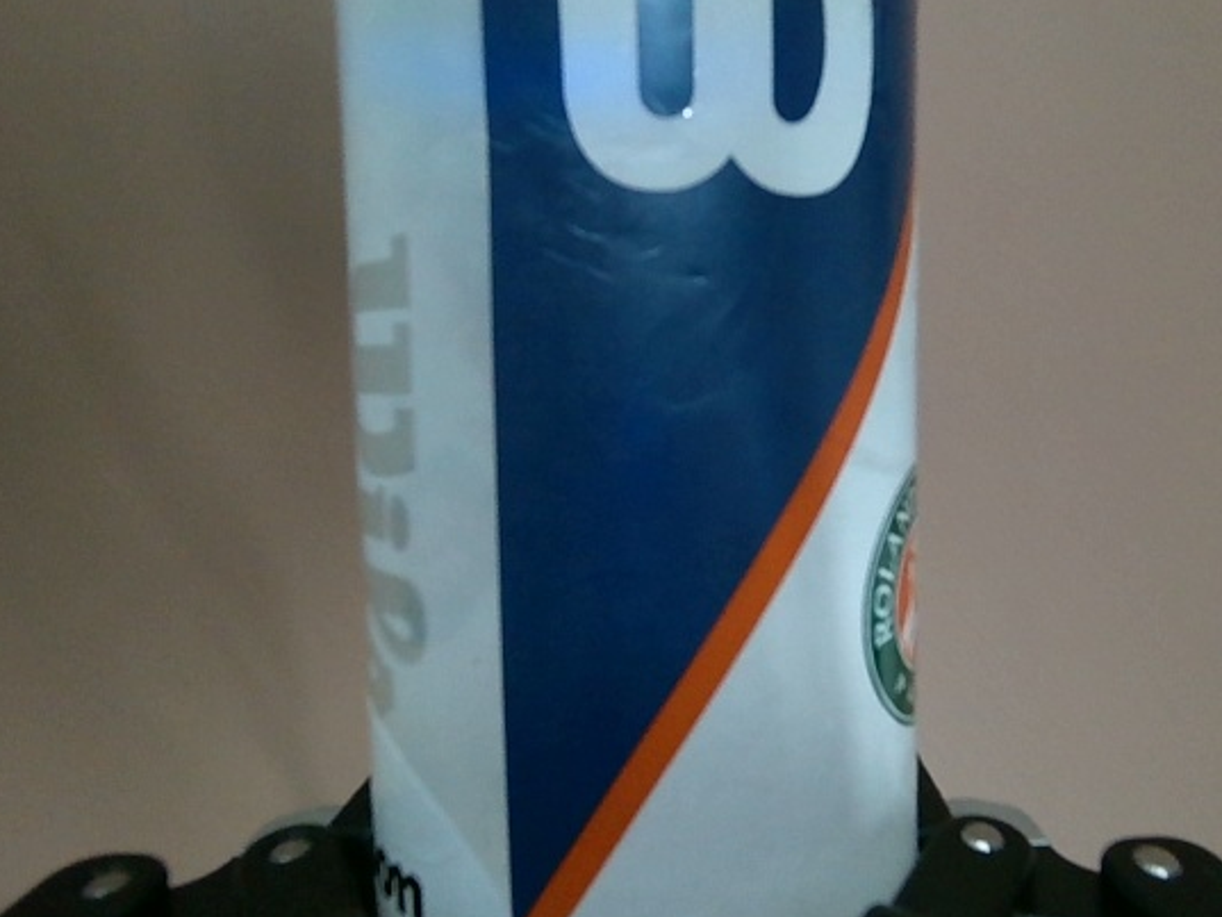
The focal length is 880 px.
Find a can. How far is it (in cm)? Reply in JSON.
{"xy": [629, 83], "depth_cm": 8.2}
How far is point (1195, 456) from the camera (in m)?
0.271
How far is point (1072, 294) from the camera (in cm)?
26.6
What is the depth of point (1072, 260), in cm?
26.6
